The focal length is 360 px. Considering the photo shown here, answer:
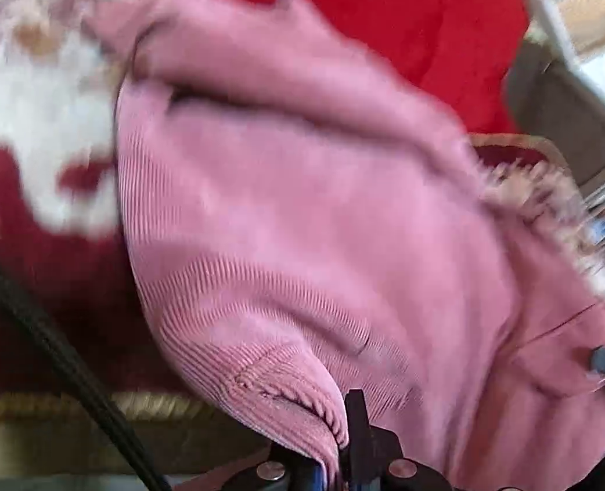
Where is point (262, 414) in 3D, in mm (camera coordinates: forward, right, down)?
(83, -11, 42)

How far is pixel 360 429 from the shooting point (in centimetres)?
8.9

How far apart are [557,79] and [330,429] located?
1.241m

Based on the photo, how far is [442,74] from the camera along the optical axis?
0.587m

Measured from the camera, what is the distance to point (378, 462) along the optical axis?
0.075 m

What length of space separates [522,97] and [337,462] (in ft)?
3.624

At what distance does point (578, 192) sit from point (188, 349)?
1058 mm

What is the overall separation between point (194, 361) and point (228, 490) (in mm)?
37

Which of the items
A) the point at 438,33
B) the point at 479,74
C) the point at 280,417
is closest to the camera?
the point at 280,417

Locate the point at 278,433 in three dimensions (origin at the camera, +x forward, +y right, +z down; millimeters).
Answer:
(80, -7, 47)

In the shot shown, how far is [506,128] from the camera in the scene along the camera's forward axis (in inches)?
28.19

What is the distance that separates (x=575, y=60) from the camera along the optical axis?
0.766 metres

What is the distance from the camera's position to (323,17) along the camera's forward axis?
46.8cm

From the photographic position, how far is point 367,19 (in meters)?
0.494

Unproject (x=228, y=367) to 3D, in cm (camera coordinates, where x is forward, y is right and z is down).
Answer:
(8.9, -2.0, 3.2)

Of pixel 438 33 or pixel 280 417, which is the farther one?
pixel 438 33

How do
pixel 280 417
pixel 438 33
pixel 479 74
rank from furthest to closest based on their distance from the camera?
pixel 479 74 > pixel 438 33 > pixel 280 417

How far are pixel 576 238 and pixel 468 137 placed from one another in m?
0.306

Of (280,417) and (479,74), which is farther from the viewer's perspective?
(479,74)

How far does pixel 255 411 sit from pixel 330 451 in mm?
22

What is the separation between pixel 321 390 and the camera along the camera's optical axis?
91 mm

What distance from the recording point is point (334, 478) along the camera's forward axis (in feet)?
0.252
